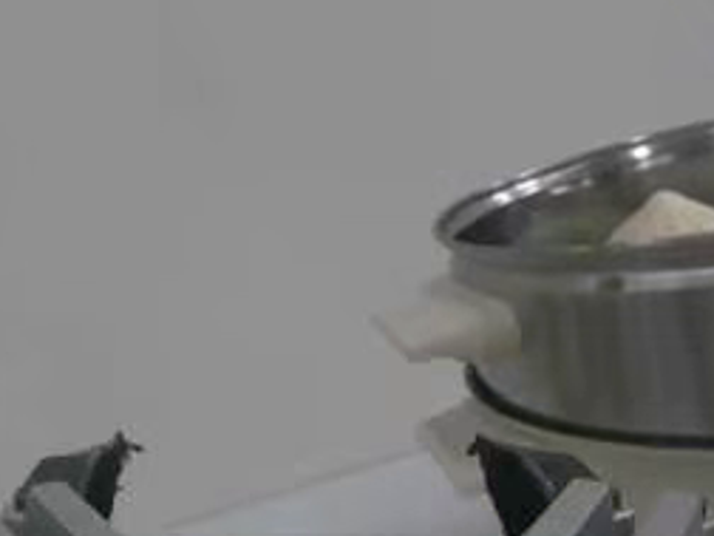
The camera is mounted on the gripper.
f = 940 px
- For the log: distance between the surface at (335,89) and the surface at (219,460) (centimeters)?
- That's roughly 29.0 cm.
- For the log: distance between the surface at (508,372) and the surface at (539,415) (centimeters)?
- That's roughly 2.0 cm.
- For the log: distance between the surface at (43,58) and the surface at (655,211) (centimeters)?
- That's roughly 40.8 cm.
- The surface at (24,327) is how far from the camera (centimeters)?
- The depth is 64.8 cm.
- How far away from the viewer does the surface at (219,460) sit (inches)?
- Approximately 27.6 in.
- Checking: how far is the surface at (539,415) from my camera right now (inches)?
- Close to 14.2 in.
